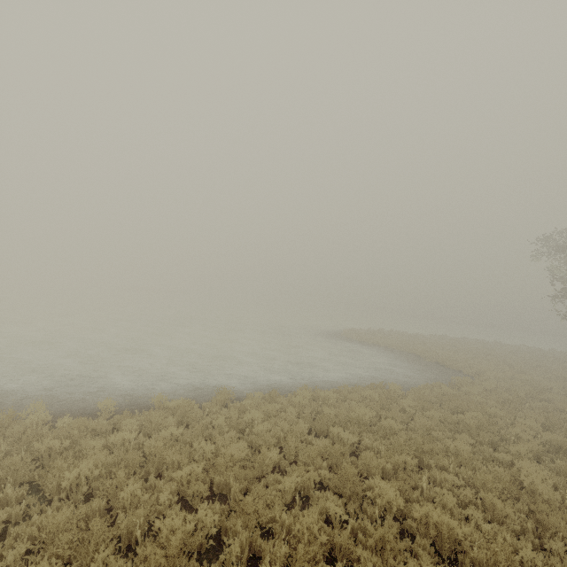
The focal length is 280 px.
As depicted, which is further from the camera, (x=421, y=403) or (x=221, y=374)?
(x=221, y=374)

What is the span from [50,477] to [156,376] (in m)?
7.65

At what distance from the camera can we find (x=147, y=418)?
7.95 m

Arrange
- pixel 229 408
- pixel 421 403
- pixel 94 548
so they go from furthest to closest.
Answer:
1. pixel 421 403
2. pixel 229 408
3. pixel 94 548

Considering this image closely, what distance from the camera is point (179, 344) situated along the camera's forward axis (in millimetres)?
19797

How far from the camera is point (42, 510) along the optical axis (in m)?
5.08

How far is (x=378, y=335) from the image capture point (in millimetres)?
28828

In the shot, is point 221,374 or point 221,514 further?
point 221,374

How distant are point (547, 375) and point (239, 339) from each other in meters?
22.6

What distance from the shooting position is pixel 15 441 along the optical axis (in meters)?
6.48

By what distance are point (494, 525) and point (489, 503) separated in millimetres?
439

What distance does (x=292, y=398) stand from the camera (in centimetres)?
1030

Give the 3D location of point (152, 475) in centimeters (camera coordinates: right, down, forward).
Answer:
(-276, 405, 599)

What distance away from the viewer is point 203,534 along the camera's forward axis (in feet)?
15.7

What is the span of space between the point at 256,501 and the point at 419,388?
1195 centimetres

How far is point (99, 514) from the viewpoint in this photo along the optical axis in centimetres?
509

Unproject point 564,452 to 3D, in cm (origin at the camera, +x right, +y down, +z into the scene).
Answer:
(915, 549, 922)

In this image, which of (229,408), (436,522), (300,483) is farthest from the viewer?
(229,408)
